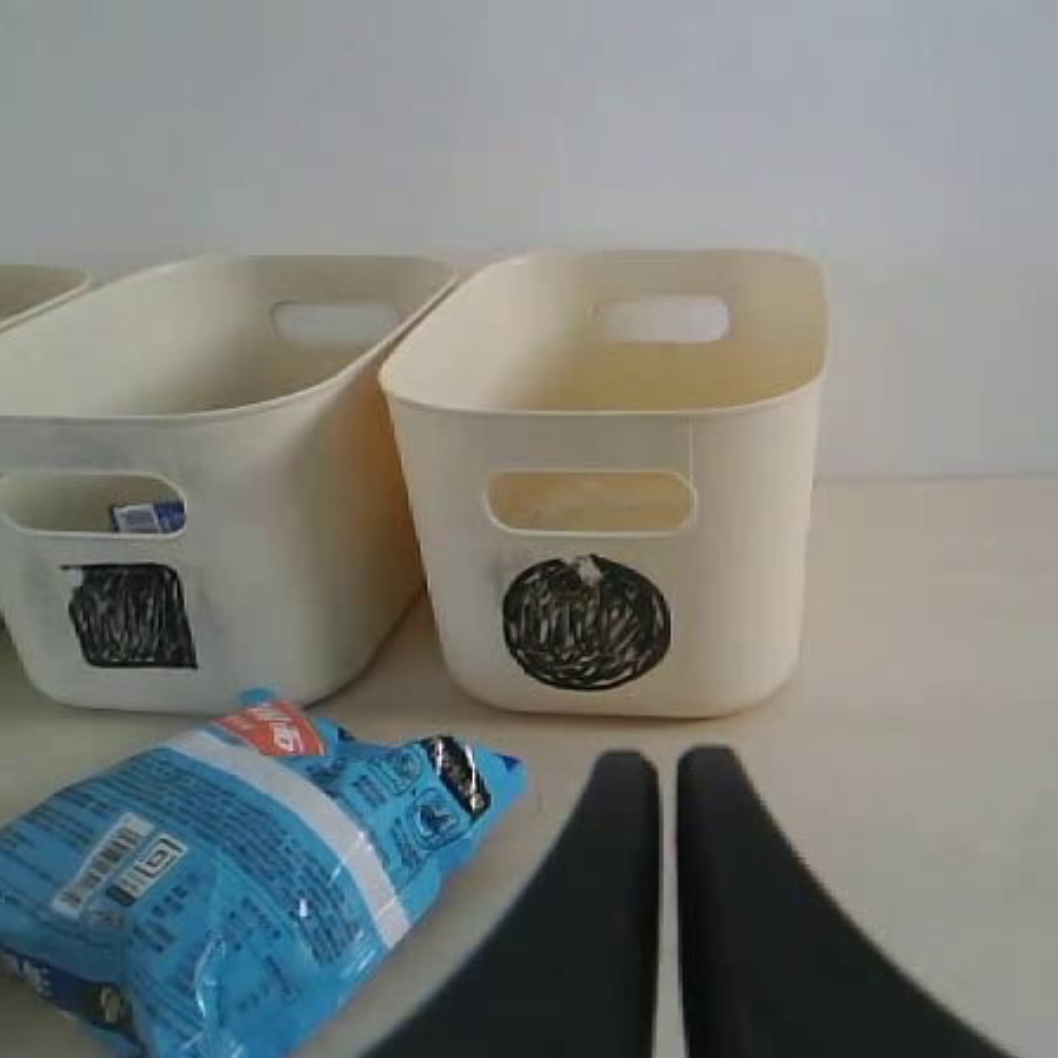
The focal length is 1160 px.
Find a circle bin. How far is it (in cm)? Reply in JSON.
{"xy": [638, 596], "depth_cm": 45.3}
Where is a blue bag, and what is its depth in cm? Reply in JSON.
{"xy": [201, 896], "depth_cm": 33.1}
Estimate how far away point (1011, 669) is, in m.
0.52
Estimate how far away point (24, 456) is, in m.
0.44
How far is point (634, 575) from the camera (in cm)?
44.8
